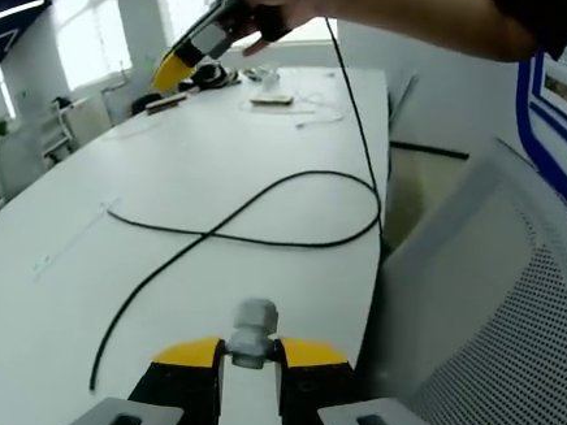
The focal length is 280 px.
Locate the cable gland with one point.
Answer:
[252, 332]

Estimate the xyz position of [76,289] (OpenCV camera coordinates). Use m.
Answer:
(-0.345, 0.132, 0.353)

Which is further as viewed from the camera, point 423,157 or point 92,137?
point 92,137

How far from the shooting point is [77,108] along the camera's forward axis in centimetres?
239.2

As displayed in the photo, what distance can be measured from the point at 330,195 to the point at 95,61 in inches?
147.24

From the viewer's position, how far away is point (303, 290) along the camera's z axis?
35.2 centimetres

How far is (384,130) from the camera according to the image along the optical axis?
757 millimetres

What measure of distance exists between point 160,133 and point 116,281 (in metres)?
0.684

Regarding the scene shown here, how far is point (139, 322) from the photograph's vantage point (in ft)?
1.028

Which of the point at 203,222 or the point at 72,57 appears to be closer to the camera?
the point at 203,222

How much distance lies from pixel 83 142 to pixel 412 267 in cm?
360.2

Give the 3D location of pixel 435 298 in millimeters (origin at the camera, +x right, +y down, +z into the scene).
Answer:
(159, 86, 243)

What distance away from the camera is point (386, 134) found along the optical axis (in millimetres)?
732

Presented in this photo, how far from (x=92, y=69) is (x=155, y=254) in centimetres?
373.4

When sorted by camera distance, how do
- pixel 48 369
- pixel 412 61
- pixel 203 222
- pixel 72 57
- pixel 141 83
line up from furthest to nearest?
pixel 72 57 > pixel 412 61 > pixel 141 83 > pixel 203 222 > pixel 48 369

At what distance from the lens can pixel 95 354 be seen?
0.266 meters

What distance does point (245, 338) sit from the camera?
0.347 feet

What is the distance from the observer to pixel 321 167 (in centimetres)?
60.0
